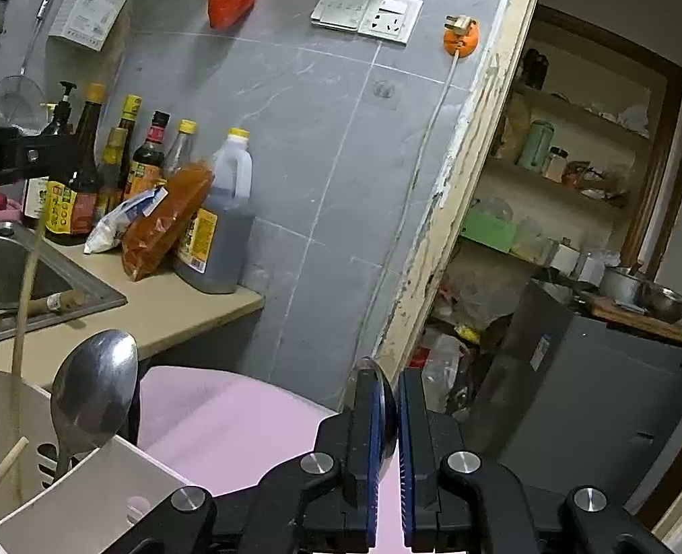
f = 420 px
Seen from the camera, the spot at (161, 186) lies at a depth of 0.611 m.
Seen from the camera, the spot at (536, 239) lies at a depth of 1.747 m.
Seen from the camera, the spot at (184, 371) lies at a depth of 0.413 m.
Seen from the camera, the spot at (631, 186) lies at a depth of 1.583 m.
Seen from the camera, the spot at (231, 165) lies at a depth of 0.607 m.
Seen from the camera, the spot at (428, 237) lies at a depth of 0.621 m.
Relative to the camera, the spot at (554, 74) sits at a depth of 1.652 m.
